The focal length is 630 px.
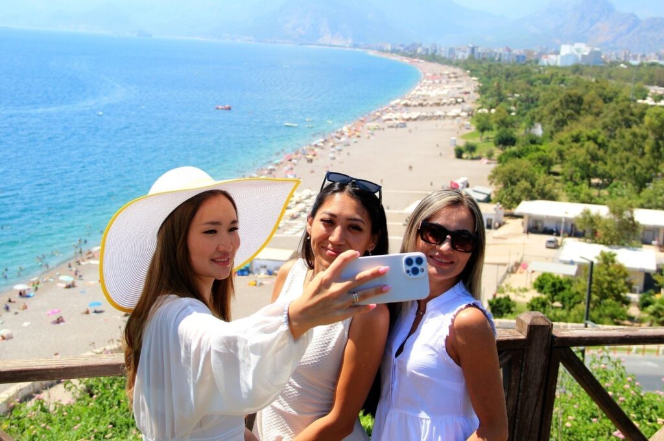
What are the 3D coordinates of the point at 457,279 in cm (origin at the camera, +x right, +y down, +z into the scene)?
(42, 20, 211)

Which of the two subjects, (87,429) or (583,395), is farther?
(583,395)

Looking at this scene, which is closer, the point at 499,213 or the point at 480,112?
the point at 499,213

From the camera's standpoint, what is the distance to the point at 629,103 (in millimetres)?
47656

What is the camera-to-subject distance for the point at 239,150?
2009 inches

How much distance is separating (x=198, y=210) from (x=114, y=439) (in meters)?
2.00

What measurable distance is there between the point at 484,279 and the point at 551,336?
730 inches

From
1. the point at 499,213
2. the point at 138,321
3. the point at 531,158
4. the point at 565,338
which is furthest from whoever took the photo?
the point at 531,158

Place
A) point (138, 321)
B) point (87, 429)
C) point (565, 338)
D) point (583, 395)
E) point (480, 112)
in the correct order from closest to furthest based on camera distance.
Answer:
point (138, 321)
point (565, 338)
point (87, 429)
point (583, 395)
point (480, 112)

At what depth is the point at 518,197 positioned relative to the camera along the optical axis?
97.9 feet

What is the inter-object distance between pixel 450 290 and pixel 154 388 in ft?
3.21

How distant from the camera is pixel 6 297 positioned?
21.3 metres

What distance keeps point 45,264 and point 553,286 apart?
18.9 metres

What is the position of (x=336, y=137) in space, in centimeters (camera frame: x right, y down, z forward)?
(36, -705, 5378)

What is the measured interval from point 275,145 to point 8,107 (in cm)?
3488

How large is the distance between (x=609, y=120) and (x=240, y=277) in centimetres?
3419

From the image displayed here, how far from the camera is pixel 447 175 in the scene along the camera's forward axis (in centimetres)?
3834

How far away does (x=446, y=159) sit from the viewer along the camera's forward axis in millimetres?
44312

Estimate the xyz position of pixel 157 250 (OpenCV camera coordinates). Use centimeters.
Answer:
(-46, 8, 167)

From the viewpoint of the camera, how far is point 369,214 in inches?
81.0

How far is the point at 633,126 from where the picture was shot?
4228 cm

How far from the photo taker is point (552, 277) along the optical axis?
61.1 feet

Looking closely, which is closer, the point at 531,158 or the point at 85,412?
the point at 85,412
